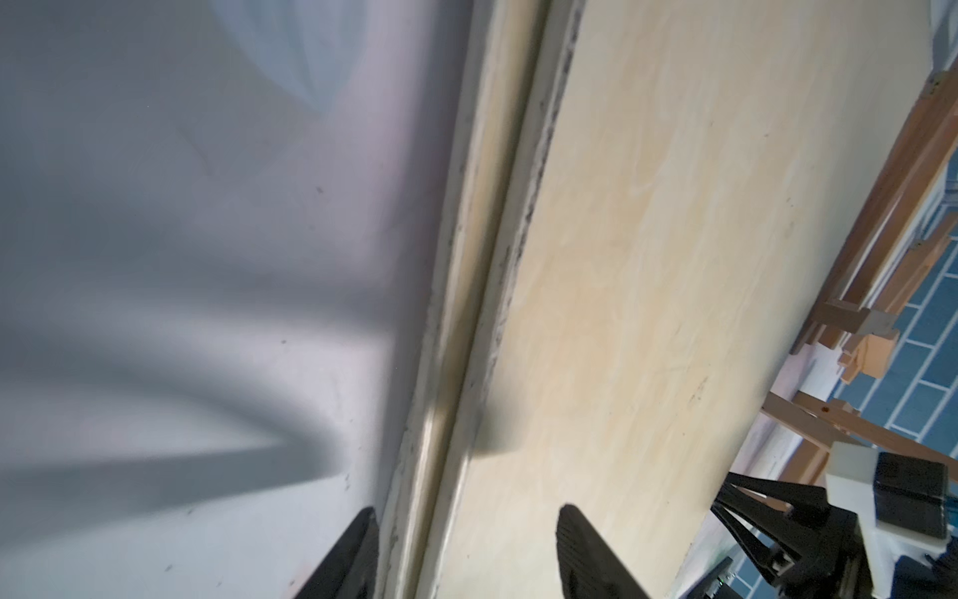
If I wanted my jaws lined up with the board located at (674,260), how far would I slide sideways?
Right 8.0 cm

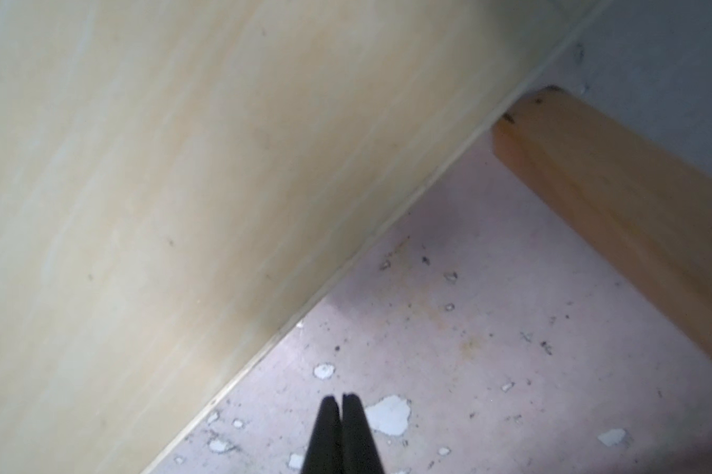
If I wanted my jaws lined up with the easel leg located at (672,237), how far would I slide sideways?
Right 5.7 cm

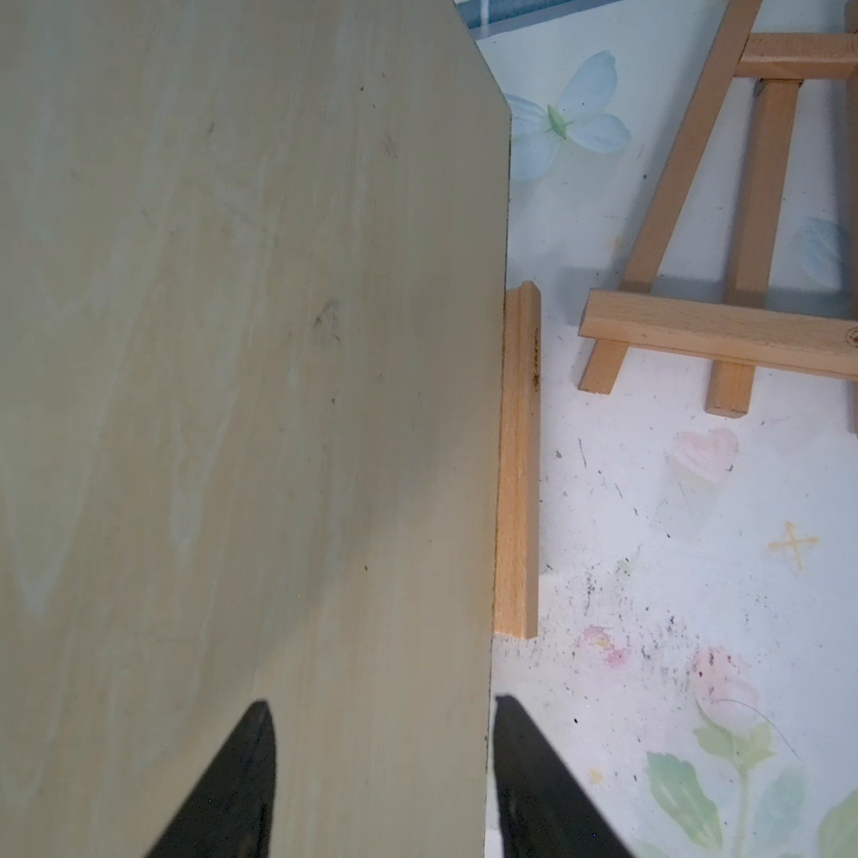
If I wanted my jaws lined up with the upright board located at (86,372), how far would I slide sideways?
Left 6.7 cm

